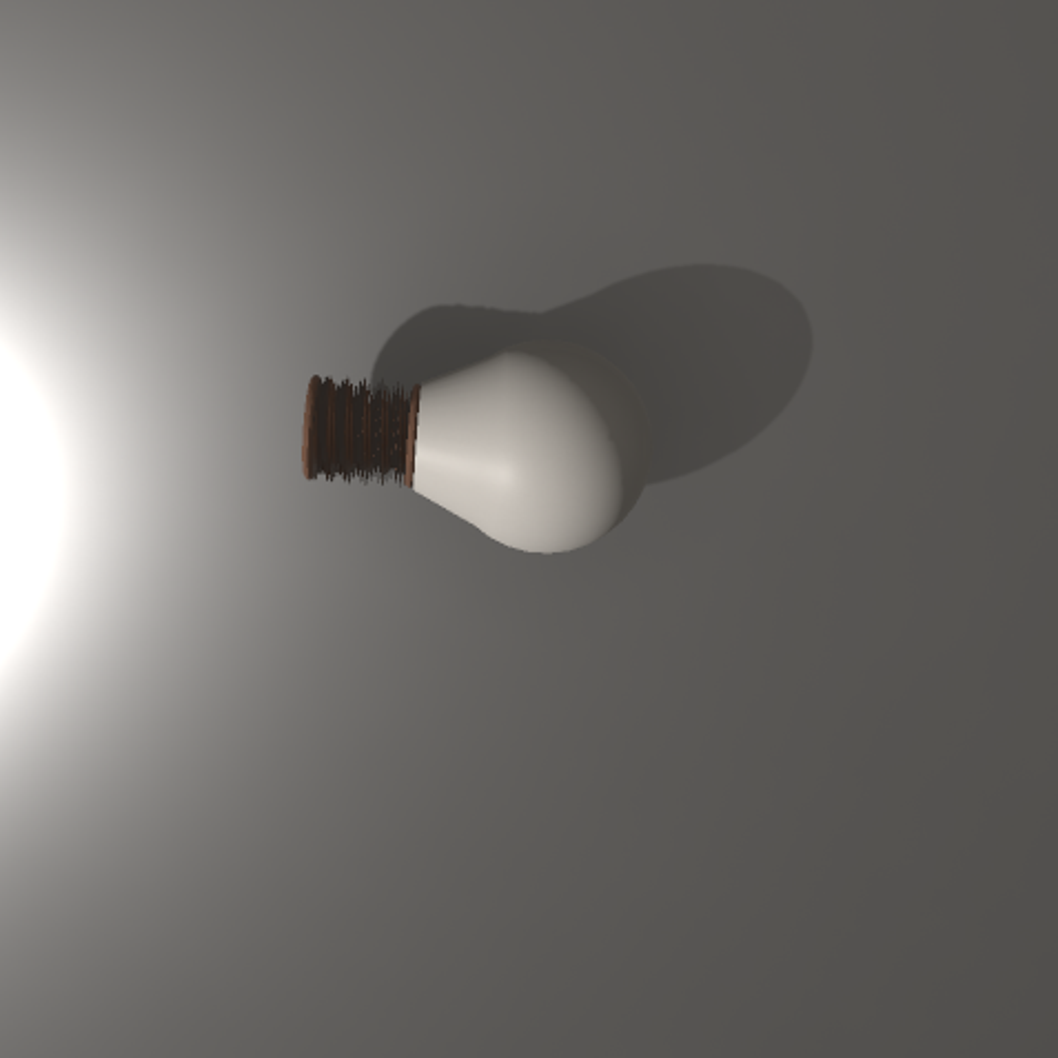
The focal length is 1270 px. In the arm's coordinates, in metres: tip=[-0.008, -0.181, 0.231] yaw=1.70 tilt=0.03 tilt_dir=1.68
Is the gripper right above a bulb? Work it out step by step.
Bulb: pixel (497, 442)
Spot straight below the gripper: (481, 419)
Gap right in the image ≈ 0.003 m
Gap up in the image ≈ -0.004 m
Image right, in the arm's axes = (cos(yaw), sin(yaw)) = (cos(1.70), sin(1.70)) = (-0.129, 0.992)
Image up, in the arm's axes = (-sin(yaw), cos(yaw)) = (-0.992, -0.129)
Move = gap right × image right + gap up × image up = 0.003 × (-0.129, 0.992) + (-0.004) × (-0.992, -0.129) = (0.004, 0.003) m
Target = tip + move = (-0.008, -0.181) + (0.004, 0.003) = (-0.004, -0.178) m
Distance to move = √(0.004² + 0.003²) = 0.005 m
Lined up (within 0.02 m)? 0.005 < 0.02, so yes
